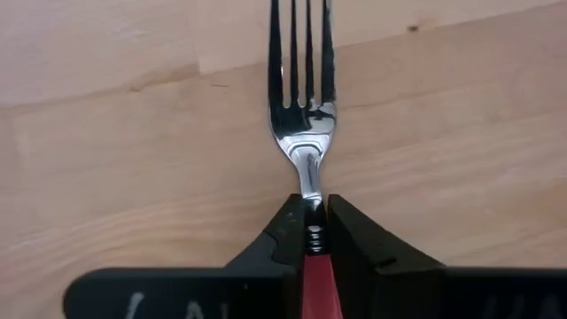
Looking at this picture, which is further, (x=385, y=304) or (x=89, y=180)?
(x=89, y=180)

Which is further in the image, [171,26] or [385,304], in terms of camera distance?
[171,26]

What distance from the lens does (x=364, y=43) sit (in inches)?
4.73

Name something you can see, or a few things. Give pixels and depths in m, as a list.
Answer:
- fork (305, 105): 0.110 m

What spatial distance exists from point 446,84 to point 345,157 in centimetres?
5.5

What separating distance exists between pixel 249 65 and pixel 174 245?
0.07 meters

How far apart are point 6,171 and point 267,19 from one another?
0.11 m

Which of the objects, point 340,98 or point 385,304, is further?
point 340,98

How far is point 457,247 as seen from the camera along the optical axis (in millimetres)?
115

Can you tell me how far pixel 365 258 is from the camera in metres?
0.06

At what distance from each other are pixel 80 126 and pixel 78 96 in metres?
0.01

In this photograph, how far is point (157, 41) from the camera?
0.370 ft

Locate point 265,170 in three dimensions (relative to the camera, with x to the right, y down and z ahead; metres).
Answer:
(-0.008, 0.003, 0.108)

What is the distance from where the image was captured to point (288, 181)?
0.355 feet

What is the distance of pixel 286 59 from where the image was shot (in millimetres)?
114

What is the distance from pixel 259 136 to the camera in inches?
4.31

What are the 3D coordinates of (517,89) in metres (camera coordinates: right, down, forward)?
(0.101, -0.032, 0.124)

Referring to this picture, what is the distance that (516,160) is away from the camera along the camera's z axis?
121 mm
